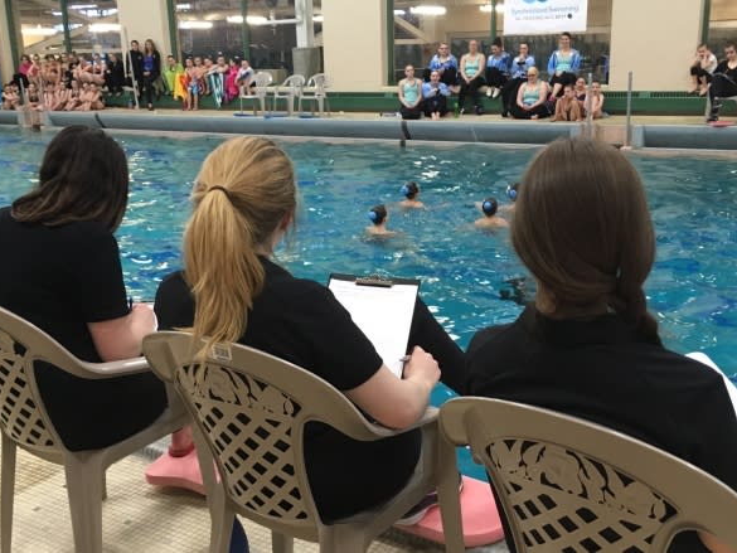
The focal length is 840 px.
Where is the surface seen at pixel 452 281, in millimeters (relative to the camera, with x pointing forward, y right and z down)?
(6248, 628, 37)

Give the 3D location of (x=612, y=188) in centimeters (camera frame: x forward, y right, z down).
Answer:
(133, 39, -14)

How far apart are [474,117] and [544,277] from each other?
13231 mm

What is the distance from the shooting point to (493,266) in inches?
257

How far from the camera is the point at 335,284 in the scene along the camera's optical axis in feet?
7.14

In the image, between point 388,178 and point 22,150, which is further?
point 22,150

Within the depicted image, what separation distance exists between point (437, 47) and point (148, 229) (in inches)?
404

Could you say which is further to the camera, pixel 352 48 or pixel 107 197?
pixel 352 48

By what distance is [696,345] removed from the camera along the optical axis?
16.2ft

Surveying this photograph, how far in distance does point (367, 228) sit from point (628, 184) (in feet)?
20.6

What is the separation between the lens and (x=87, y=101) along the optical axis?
1825 cm

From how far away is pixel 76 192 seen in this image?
2.19 meters

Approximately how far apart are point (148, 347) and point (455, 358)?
0.82 m

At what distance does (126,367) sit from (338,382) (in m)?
0.70

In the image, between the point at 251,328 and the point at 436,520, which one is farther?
the point at 436,520

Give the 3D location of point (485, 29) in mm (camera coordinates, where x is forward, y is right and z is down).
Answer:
(16066, 2241, -4723)

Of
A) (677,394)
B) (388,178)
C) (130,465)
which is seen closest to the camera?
(677,394)

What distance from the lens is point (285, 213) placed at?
1.85 metres

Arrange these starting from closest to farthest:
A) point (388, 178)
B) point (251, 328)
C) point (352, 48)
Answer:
point (251, 328) < point (388, 178) < point (352, 48)

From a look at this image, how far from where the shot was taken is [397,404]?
1713 millimetres

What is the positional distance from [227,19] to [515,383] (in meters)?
18.9

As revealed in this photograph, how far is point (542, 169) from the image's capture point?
1.38 m

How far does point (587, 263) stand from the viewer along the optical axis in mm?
1355
